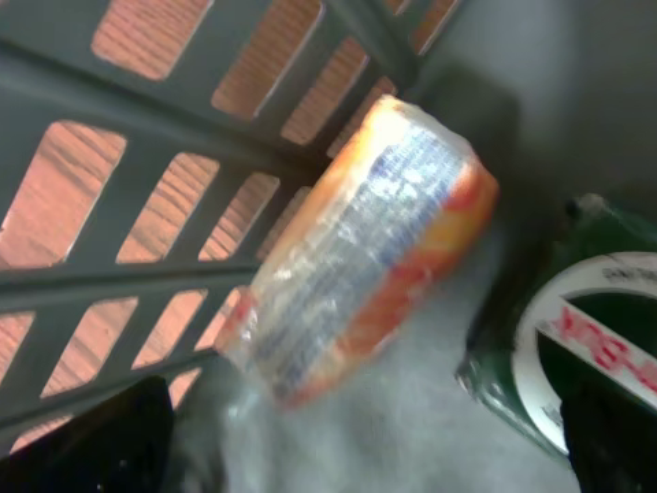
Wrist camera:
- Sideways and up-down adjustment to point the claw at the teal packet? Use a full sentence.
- For the TCP to aim directly at the teal packet, the required in-plane correction is 6.7 cm to the right and 1.1 cm up.
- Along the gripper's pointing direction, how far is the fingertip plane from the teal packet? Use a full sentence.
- Depth-wise, along the approach, the teal packet lies in front of the fingers by 1.6 cm.
